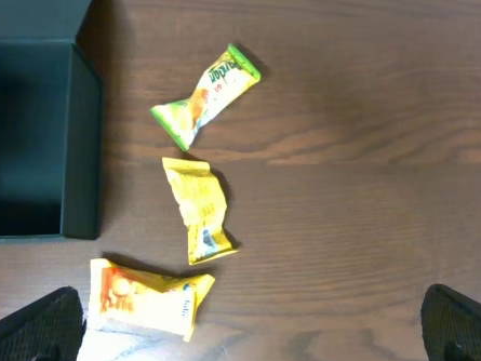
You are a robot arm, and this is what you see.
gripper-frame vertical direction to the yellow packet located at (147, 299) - down
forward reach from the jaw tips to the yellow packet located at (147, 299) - 18 centimeters
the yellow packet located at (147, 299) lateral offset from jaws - left by 9 centimeters
